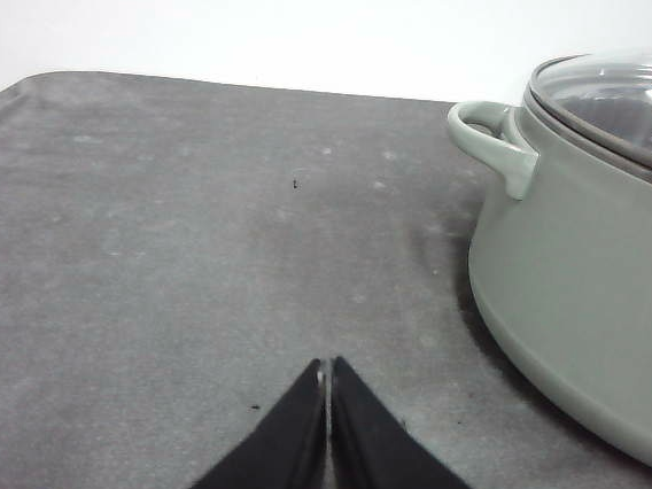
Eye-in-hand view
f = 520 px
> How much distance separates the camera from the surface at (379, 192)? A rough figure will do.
47cm.
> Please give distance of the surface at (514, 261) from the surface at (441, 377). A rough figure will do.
8cm.
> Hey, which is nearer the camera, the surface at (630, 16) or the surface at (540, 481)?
The surface at (540, 481).
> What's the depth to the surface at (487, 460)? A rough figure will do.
24cm.
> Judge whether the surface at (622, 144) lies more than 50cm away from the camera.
No.
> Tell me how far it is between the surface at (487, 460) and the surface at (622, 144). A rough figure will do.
15cm.
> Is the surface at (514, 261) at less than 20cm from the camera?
No.
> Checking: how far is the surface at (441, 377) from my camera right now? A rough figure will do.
29cm.
